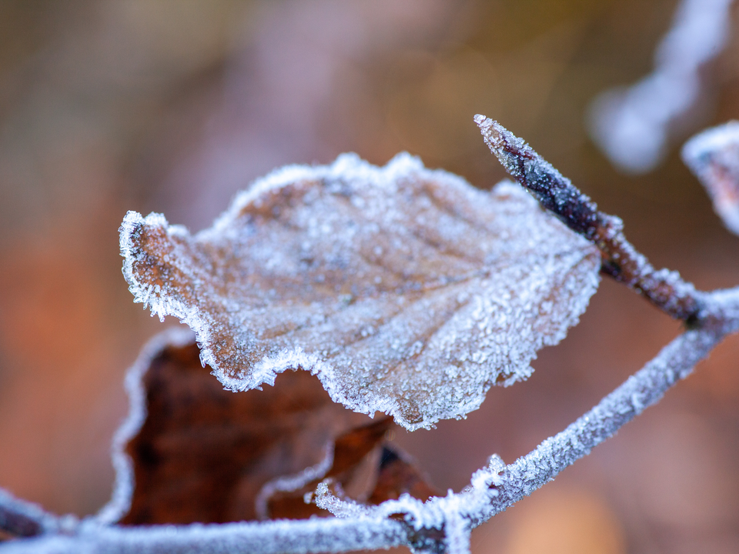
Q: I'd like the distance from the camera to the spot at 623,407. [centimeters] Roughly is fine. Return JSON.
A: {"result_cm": 7}
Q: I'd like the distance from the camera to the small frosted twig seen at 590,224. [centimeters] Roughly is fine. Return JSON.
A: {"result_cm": 7}
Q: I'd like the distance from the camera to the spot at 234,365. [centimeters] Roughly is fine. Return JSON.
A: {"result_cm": 7}
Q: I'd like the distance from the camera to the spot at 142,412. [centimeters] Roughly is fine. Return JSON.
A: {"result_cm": 10}
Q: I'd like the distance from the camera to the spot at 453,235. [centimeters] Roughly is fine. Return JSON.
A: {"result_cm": 9}
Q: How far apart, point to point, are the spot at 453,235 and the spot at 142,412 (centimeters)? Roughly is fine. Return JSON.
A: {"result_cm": 5}
